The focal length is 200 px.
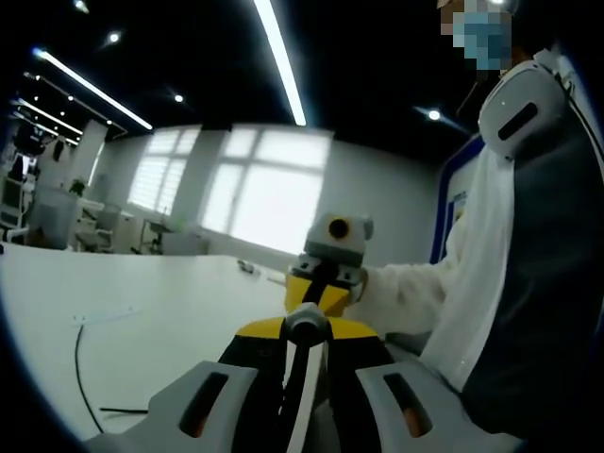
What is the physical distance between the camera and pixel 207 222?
2566mm

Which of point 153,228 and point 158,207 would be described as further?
point 158,207

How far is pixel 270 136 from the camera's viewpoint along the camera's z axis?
2.54 m

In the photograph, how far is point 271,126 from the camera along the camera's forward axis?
2551 millimetres

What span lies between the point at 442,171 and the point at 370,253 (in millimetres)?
1411

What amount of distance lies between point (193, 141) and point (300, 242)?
2410 millimetres

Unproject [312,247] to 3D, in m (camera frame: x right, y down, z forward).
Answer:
(0.011, 0.026, 0.249)

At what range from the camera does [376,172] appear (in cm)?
228.0

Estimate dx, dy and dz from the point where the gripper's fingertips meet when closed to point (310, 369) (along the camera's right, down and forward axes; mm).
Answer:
(15, 354, 357)

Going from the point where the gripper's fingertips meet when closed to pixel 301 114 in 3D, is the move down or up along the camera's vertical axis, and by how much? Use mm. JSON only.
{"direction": "up", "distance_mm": 1268}

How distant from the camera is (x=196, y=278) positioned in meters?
0.98

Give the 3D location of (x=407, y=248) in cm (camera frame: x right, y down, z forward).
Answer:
(123.5, 25.5, 214.7)

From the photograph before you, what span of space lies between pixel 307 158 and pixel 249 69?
135.7 centimetres

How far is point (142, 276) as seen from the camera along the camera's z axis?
688 mm

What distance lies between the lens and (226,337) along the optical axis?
530 millimetres

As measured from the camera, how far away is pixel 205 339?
475mm

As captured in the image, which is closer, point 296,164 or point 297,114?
point 297,114

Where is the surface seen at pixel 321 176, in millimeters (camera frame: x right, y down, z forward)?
(217, -621, 2401)

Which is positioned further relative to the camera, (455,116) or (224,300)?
(455,116)

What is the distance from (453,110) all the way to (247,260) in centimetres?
302.6

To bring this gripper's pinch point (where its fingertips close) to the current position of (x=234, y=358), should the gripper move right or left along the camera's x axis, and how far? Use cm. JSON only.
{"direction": "left", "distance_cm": 3.1}

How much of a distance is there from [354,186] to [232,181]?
160.5 centimetres

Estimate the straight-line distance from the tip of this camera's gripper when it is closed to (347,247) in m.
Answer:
0.14

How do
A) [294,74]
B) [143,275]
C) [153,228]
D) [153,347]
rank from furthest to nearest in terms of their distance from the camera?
[153,228] → [294,74] → [143,275] → [153,347]

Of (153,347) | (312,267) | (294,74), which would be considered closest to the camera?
(312,267)

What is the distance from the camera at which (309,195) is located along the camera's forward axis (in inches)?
94.70

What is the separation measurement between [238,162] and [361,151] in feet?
5.47
